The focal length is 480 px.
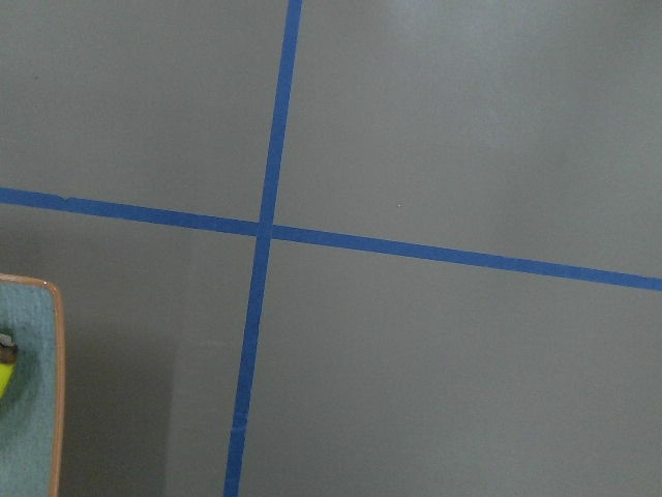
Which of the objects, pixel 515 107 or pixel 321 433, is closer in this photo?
pixel 321 433

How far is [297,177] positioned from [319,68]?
8.3cm

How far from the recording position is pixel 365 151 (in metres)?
0.357

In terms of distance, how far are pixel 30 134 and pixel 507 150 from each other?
343mm

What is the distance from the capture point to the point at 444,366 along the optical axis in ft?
1.168

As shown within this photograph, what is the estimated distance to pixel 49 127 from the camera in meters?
0.322

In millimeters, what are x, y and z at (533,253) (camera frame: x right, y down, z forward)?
(157, 2, 374)

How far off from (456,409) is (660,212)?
0.236 meters

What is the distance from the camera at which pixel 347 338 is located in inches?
13.61

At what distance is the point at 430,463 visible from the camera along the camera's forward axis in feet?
1.146

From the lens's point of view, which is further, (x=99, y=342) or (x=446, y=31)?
(x=446, y=31)

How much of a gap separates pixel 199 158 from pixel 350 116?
0.114m

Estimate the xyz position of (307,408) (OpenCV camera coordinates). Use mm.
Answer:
(-16, 111, 338)

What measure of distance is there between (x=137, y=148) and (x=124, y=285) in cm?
9.4

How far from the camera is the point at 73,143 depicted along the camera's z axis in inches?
12.75

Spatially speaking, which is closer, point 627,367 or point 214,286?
point 214,286

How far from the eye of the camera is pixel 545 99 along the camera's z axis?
1.259 feet

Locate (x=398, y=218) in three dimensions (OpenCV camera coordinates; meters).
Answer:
(0.050, -0.023, 0.358)

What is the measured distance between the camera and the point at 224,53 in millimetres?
345

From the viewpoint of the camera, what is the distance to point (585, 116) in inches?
15.31

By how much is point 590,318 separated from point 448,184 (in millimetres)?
155
